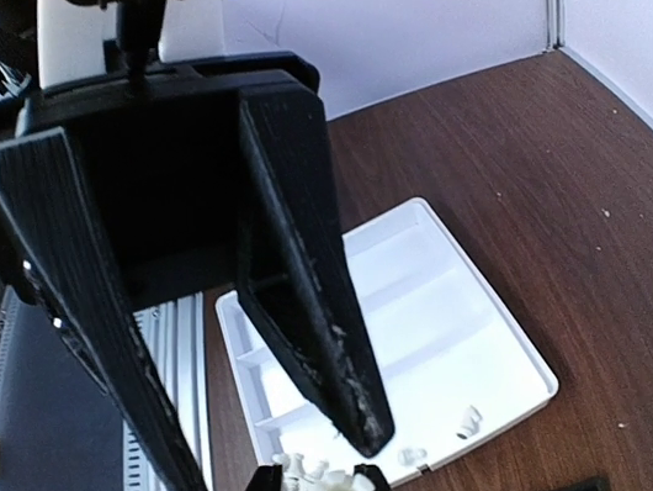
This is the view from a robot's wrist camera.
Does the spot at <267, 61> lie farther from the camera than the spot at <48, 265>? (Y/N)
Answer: Y
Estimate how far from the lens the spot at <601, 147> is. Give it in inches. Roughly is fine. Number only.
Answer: 19
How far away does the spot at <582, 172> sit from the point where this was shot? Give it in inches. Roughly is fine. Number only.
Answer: 19
